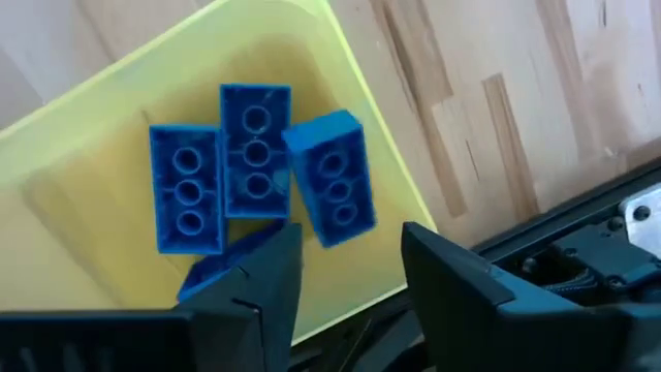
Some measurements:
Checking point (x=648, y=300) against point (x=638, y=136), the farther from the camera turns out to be point (x=638, y=136).
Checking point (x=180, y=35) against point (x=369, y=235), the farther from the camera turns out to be point (x=369, y=235).
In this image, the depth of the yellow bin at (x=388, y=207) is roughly twenty centimetres.
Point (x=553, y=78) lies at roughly nineteen centimetres from the camera.
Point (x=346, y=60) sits eighteen centimetres from the camera.
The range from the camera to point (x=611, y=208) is nineteen centimetres.
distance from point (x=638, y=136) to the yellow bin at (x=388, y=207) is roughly sixteen centimetres
